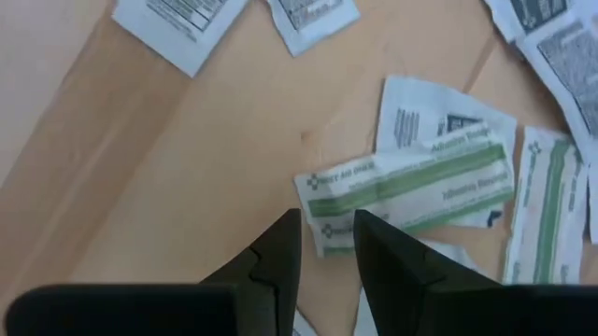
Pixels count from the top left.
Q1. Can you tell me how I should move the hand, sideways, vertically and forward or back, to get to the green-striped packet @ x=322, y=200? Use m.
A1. 0.00 m to the left / 0.00 m up / 0.01 m forward

